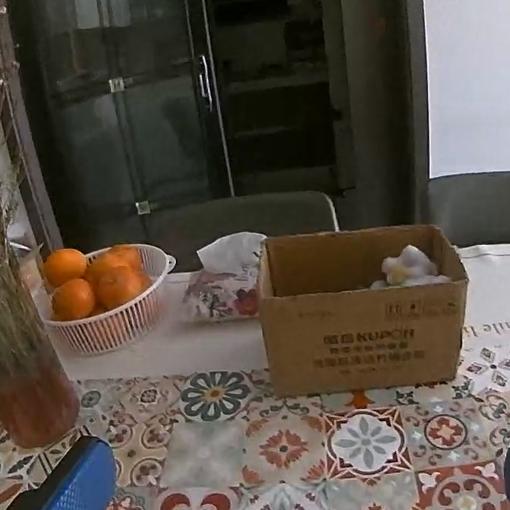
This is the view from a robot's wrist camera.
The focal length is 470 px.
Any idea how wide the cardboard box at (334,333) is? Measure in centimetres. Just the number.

22.6

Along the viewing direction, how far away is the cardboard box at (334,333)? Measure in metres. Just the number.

0.523

